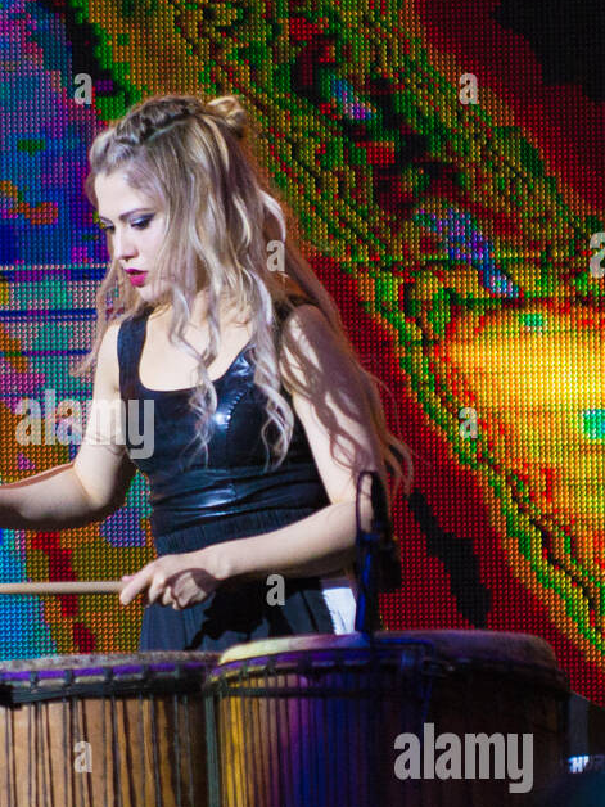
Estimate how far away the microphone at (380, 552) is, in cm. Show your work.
Edges: (371, 471), (371, 634)
Actual size parallel to the image plane ≈ 21.6 cm
Size in the image = 634 − 471 = 163 px
Focal length ≈ 1810 px
Distance from the camera = focal length × actual size ÷ size in the image = 1810 × 21.6 ÷ 163 = 239.9 cm
